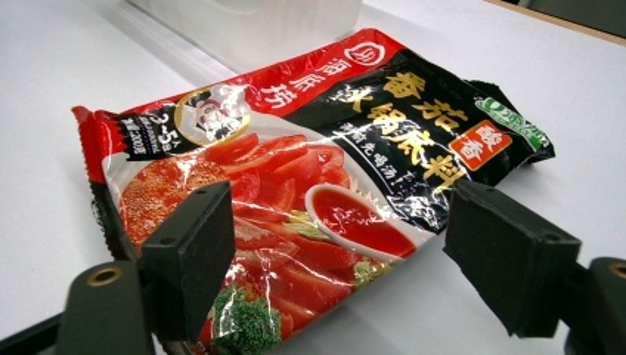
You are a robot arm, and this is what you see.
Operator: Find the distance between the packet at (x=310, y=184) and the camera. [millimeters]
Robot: around 144 millimetres
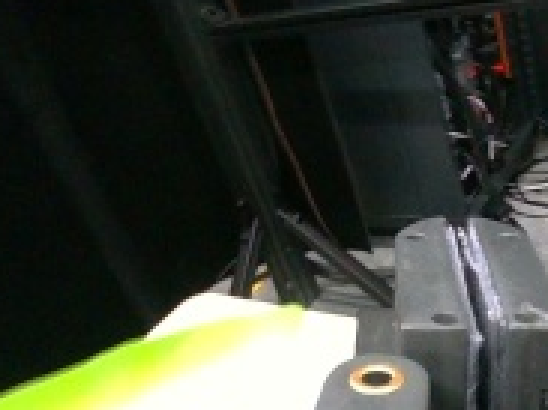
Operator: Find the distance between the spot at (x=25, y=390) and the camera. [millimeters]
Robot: around 211 millimetres
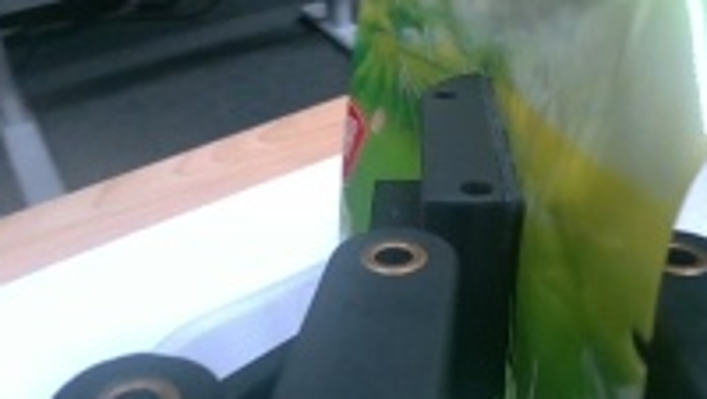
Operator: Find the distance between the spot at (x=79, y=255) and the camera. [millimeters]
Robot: around 322 millimetres
